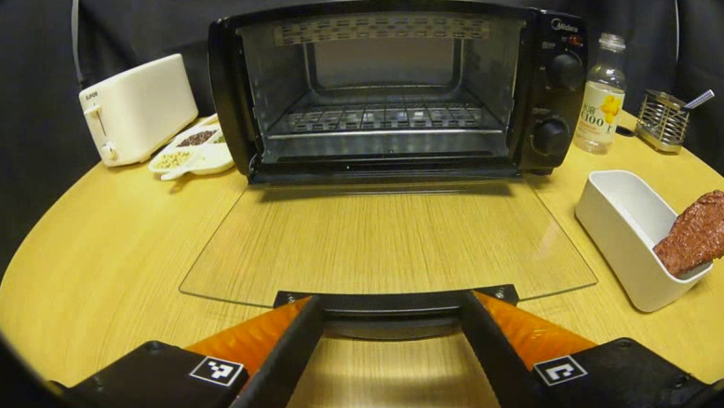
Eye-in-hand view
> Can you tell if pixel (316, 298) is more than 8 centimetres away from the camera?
yep
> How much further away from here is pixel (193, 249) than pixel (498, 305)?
9.8 centimetres
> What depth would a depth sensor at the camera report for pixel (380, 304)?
14.9 centimetres
